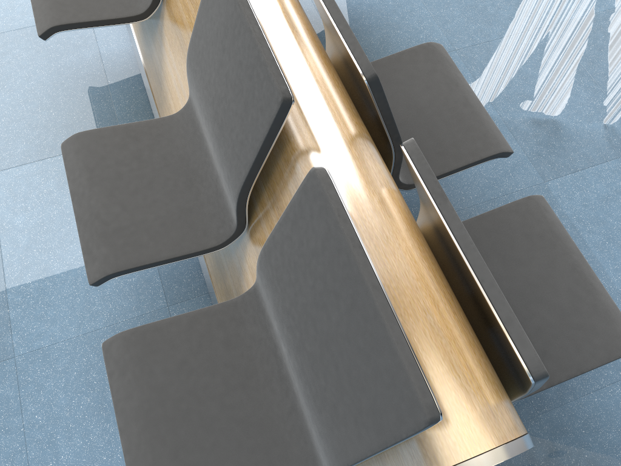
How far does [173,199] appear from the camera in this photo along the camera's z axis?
1540 millimetres

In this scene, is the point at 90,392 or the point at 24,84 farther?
the point at 24,84

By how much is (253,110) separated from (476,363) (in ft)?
2.27

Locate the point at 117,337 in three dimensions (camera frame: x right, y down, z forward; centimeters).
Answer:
(-48, 26, 133)

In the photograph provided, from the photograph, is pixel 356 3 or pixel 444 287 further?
pixel 356 3

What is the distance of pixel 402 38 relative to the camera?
2.42 m

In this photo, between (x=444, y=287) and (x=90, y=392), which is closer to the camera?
(x=444, y=287)

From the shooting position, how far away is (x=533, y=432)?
165 cm

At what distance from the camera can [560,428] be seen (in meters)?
1.65

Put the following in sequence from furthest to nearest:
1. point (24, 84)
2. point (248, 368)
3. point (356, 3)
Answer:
point (356, 3), point (24, 84), point (248, 368)

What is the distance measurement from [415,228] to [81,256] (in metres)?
1.27

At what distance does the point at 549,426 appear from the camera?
5.43 feet

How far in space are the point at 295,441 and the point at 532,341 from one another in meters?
0.65

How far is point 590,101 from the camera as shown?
2281 mm

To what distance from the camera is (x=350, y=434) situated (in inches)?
38.4

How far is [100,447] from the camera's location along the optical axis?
1585 mm

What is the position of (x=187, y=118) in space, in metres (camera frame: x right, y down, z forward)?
(-0.38, -0.35, 1.65)

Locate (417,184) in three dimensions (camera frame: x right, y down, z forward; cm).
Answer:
(22, -10, 112)

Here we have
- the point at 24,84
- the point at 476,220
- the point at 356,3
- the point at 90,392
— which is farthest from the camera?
the point at 356,3

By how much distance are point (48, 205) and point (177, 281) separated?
580 mm

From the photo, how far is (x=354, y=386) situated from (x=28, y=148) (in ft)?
5.64

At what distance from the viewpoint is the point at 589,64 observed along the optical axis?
2.38m

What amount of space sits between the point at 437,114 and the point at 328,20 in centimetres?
57
